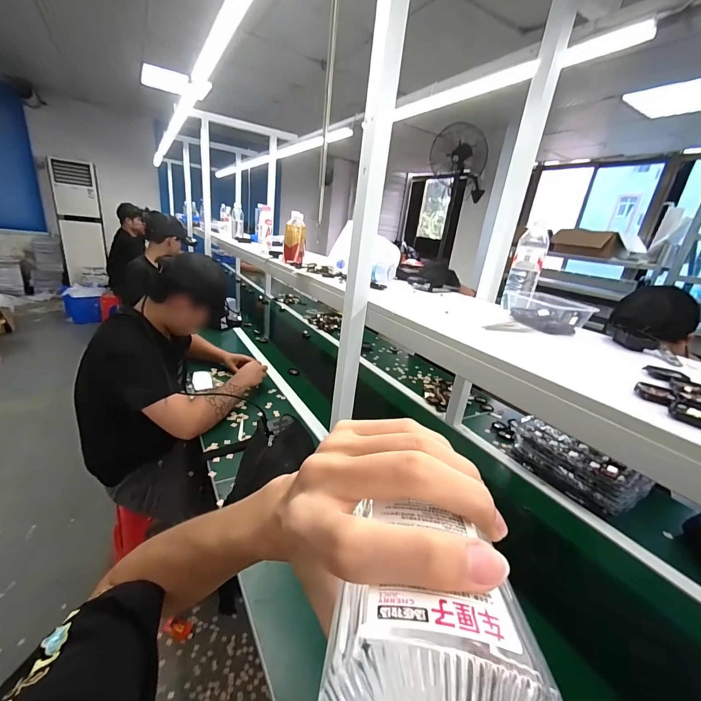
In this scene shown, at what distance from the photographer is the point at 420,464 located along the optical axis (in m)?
0.14

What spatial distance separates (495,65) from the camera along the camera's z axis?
1137mm

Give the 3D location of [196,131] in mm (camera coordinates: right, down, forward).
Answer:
(-1023, -1445, 2217)

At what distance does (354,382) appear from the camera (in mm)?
832

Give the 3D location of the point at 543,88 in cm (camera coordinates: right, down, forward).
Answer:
(45.5, -62.1, 82.7)

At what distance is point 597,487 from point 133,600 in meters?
0.95

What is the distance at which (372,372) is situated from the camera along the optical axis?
1365mm

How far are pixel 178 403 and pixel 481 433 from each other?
933 millimetres

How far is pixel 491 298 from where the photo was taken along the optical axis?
994 millimetres

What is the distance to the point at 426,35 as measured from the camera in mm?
1930

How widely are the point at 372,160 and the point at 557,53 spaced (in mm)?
550

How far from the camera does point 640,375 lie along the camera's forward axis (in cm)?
49.4

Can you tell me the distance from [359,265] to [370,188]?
14.9 centimetres

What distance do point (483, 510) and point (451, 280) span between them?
1551mm

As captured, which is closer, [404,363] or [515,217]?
[515,217]

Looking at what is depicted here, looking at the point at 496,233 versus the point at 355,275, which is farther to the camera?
the point at 496,233

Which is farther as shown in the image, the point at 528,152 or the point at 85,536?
the point at 85,536

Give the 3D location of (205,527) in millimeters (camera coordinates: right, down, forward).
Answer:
(-118, 144, 265)

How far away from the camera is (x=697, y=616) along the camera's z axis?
630 millimetres

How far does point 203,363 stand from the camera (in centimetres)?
143.9

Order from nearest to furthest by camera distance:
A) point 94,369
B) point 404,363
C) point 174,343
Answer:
point 94,369 < point 174,343 < point 404,363

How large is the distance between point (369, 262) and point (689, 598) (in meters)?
0.89

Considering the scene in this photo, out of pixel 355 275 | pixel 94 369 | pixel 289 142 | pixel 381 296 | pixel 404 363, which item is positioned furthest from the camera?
pixel 289 142
